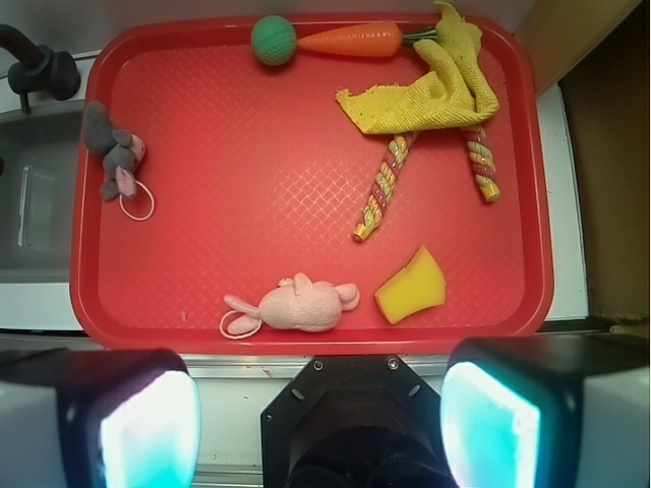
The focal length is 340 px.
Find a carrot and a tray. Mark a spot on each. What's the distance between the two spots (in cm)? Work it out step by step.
Carrot: at (378, 40), depth ≈ 29.5 cm
Tray: at (258, 170), depth ≈ 30.9 cm
Gap in the image plane ≈ 16.0 cm
Depth gap = 30.9 − 29.5 = 1.4 cm
Straight-line distance = √(gap in the image plane² + depth gap²) = √(16.0² + 1.4²) = 16.1 cm
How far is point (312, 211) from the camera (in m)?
0.30
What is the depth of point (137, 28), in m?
0.32
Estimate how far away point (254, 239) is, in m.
0.30
